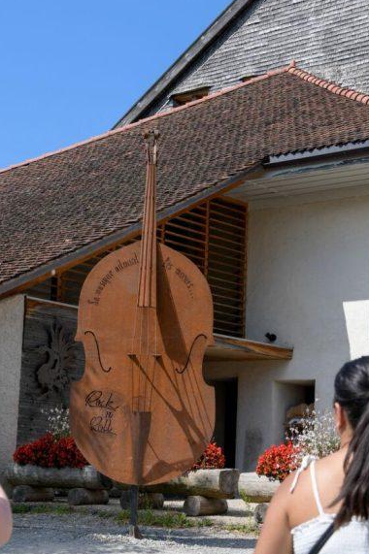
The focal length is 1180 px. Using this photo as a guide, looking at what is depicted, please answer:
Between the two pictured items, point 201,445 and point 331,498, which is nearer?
point 331,498

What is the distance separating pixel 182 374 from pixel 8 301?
567 centimetres

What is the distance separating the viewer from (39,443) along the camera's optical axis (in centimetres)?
1551

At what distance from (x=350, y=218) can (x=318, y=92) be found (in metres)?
3.69

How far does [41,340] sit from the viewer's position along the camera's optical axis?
17577mm

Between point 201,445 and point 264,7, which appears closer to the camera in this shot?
point 201,445

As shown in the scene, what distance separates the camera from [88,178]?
2279 cm

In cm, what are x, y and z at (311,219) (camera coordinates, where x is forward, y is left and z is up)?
(2217, -236, 106)

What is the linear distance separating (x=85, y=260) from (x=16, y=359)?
2.29m

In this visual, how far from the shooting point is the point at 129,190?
20611 mm

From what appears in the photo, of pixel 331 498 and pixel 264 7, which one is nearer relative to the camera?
pixel 331 498

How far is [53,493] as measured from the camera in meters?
15.4

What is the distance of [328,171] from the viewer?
20.2 meters

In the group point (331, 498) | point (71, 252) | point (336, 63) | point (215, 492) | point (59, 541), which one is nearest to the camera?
point (331, 498)

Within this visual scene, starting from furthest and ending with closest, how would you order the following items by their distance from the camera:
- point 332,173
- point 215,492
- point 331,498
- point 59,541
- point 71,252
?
point 332,173 → point 71,252 → point 215,492 → point 59,541 → point 331,498

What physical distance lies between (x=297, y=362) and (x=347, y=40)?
917 cm

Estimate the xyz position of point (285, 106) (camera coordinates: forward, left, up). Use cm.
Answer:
(2379, -201, 339)

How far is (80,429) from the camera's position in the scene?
11.9 m

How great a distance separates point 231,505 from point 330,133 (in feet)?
25.9

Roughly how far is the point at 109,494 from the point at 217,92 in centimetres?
1382

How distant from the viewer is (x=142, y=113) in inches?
1209

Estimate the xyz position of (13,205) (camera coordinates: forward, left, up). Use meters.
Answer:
(22.36, 3.25, 1.36)

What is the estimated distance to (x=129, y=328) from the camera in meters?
12.0
